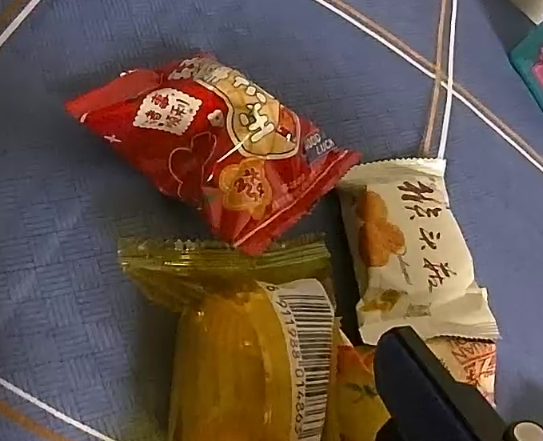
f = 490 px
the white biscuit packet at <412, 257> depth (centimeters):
18.4
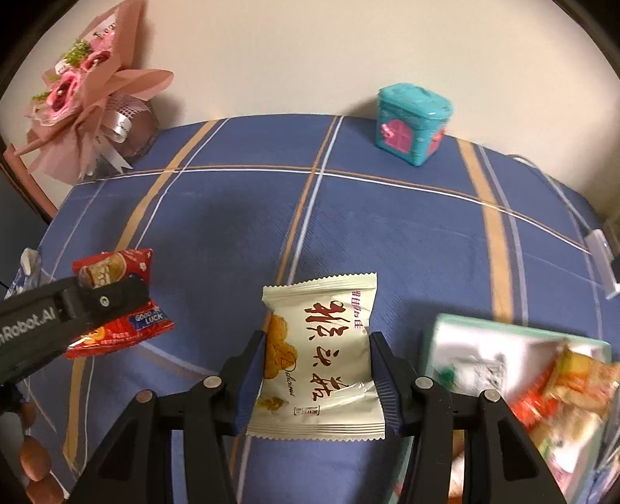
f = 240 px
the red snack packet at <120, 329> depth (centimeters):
9.5
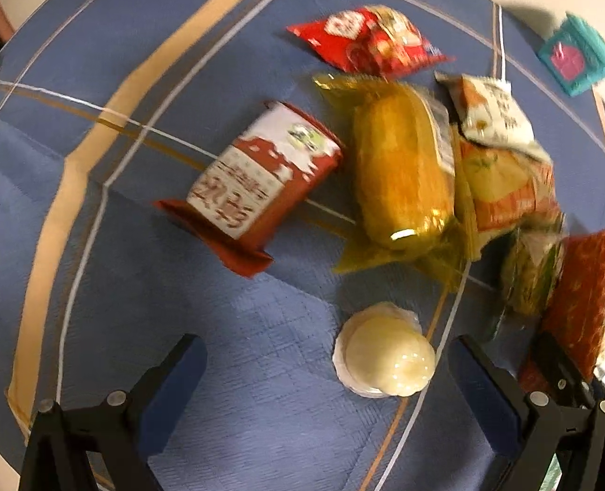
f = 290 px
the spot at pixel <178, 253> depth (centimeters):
13.2
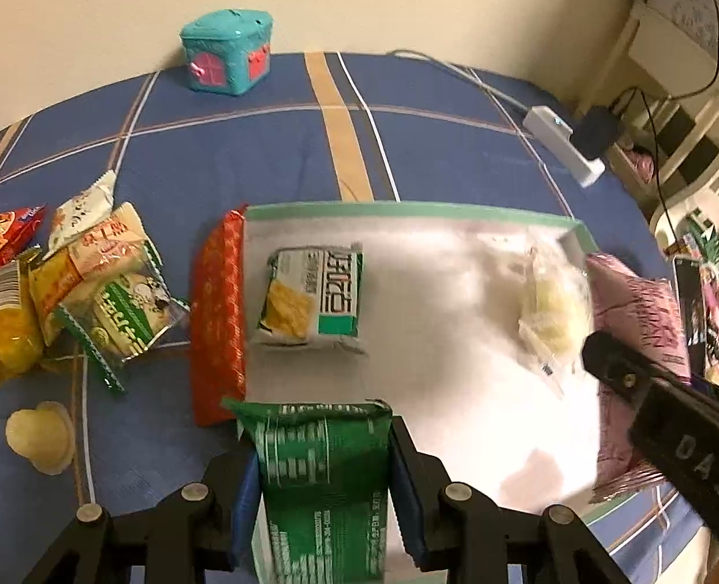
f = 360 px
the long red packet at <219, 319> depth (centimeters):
16.7
